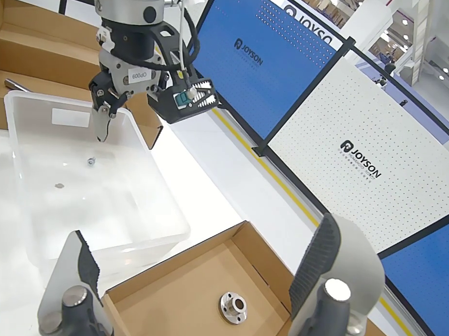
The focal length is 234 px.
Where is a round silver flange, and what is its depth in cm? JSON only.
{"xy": [232, 306], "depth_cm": 37.4}
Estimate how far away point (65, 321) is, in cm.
7.2
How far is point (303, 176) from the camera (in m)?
1.377
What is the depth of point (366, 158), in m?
1.144
